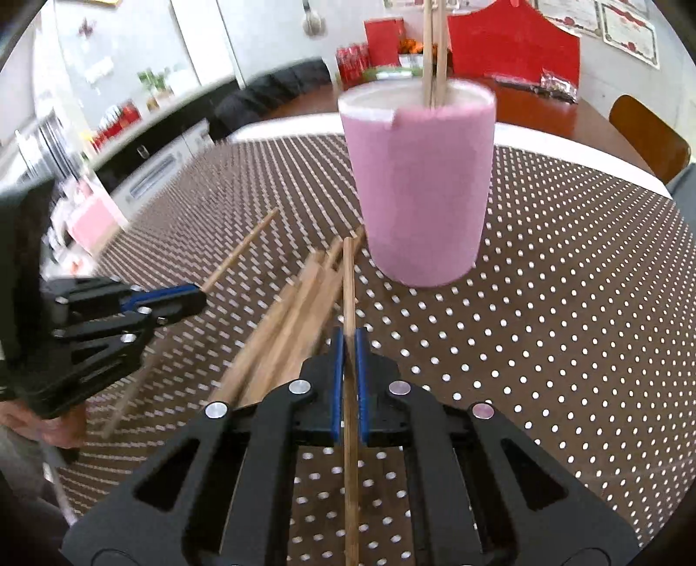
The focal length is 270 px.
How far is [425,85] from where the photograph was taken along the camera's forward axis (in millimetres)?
129

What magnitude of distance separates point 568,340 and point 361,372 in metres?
0.132

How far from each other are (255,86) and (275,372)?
2.571 ft

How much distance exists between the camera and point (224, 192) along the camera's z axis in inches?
12.48

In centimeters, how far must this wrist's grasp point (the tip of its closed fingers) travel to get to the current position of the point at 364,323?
3.2

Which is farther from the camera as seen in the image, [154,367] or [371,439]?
[154,367]

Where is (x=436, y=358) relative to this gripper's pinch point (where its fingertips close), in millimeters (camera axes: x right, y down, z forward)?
(46, 13, 7)

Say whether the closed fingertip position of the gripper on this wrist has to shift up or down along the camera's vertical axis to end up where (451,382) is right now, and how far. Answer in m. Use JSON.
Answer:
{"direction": "down", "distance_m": 0.023}

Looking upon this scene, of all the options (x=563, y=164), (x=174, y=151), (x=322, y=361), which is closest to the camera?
(x=322, y=361)

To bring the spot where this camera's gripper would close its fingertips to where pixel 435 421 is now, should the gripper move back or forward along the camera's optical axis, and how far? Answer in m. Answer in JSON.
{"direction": "back", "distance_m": 0.070}

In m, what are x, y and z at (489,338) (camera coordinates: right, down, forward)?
(0.079, 0.040, 0.135)

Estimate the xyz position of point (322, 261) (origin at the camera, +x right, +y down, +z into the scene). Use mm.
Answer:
(-20, -5, 195)

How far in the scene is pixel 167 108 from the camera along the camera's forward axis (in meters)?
0.815

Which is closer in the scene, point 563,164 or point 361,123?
point 361,123

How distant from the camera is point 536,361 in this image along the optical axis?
11.7cm

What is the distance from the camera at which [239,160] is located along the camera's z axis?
1.247 ft

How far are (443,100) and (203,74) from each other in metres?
1.672

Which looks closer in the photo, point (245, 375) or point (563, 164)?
point (245, 375)

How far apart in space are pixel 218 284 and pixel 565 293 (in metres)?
0.266

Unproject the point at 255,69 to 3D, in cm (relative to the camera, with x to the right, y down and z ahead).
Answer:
(-48.2, -101.0, 102.5)

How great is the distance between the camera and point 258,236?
23.7cm

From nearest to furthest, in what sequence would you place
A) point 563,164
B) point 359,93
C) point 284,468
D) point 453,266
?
point 284,468, point 359,93, point 453,266, point 563,164

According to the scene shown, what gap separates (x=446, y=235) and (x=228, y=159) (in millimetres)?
402

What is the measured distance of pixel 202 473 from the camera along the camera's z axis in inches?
1.55

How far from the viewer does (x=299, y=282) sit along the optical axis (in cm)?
18.2

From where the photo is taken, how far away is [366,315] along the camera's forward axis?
16.3cm

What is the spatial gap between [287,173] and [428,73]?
218mm
